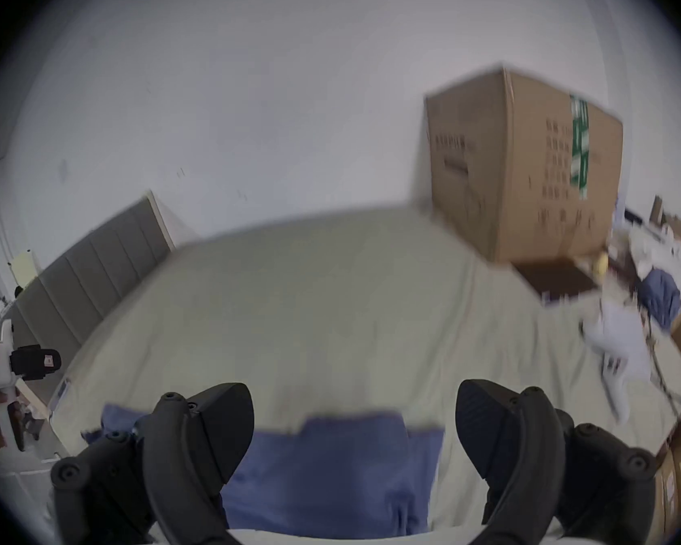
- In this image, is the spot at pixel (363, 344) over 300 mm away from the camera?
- yes
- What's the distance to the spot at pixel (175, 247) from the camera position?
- about 1210 mm
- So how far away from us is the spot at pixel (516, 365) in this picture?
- about 293 mm
